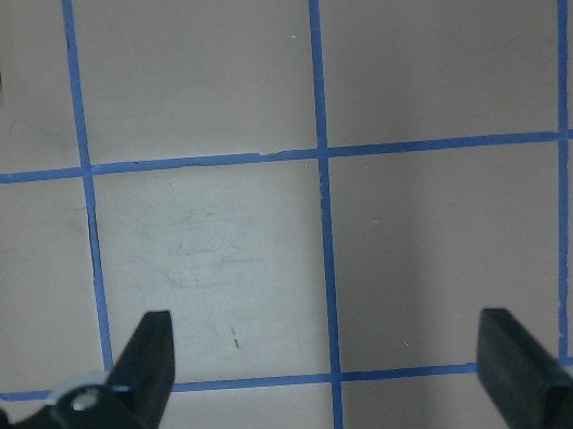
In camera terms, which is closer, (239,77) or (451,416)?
(239,77)

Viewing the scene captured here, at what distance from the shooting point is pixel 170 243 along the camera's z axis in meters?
0.52

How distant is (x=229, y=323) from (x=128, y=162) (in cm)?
19.4

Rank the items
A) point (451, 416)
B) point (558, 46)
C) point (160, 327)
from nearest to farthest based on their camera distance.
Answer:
point (160, 327) < point (558, 46) < point (451, 416)

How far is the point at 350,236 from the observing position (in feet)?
1.70

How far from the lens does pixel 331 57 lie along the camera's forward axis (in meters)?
0.49

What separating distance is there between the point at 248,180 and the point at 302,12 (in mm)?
172

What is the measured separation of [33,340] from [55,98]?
0.25 meters

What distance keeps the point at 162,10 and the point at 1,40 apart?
161mm

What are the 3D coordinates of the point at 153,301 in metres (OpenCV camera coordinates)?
(-0.137, 0.090, 0.531)

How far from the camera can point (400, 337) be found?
535mm

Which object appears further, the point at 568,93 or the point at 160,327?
the point at 568,93

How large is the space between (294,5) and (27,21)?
10.20 inches

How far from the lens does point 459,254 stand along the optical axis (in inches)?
20.50

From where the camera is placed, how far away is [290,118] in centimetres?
50.1

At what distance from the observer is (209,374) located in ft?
1.78

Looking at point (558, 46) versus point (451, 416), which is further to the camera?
point (451, 416)

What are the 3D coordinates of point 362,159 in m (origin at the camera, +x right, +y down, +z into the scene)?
(0.076, -0.055, 0.506)

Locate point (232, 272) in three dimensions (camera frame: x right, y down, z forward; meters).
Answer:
(-0.056, 0.059, 0.525)

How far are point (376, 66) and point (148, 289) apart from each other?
0.32 metres

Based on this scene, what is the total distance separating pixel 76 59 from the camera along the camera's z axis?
1.618ft

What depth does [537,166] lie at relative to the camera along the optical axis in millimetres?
506

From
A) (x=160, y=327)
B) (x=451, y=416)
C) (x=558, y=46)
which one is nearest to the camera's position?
(x=160, y=327)
